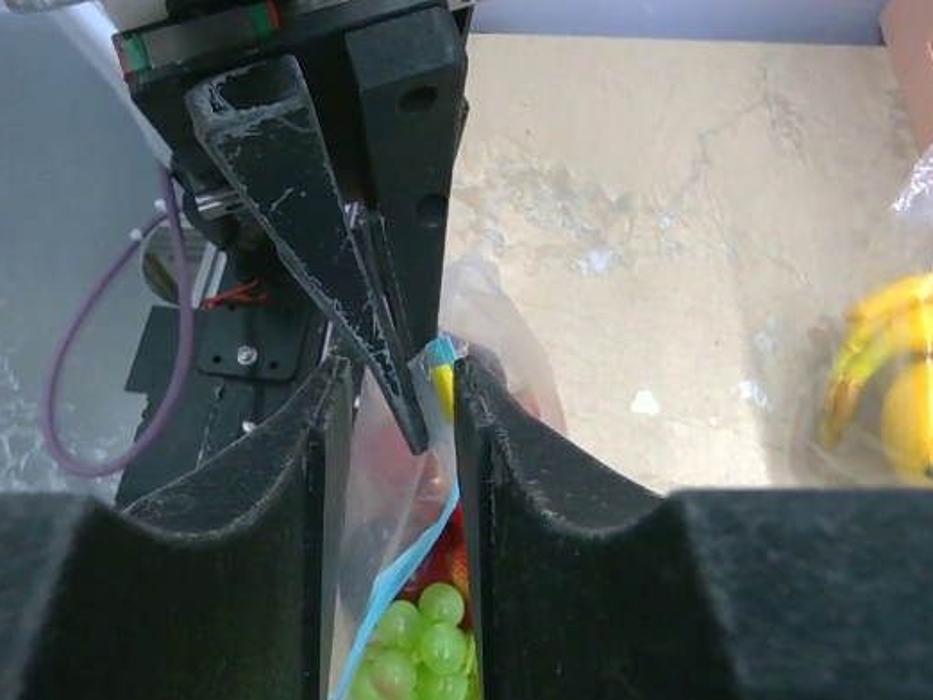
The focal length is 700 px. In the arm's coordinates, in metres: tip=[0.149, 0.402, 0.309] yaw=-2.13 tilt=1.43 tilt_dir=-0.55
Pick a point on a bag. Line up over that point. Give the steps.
Bag: at (420, 497)
Spot straight below the gripper: (417, 444)
Gap right in the image ≈ 0.000 m
Gap up in the image ≈ -0.013 m
Image right, in the arm's axes = (cos(yaw), sin(yaw)) = (cos(-2.13), sin(-2.13)) = (-0.531, -0.848)
Image up, in the arm's axes = (-sin(yaw), cos(yaw)) = (0.848, -0.531)
Move = gap right × image right + gap up × image up = 0.000 × (-0.531, -0.848) + (-0.013) × (0.848, -0.531) = (-0.011, 0.007) m
Goal = tip + move = (0.149, 0.402) + (-0.011, 0.007) = (0.138, 0.409) m
Length of the move = √((-0.011)² + 0.007²) = 0.013 m
Lined up before moving (within 0.02 m)? 0.013 < 0.02, so yes
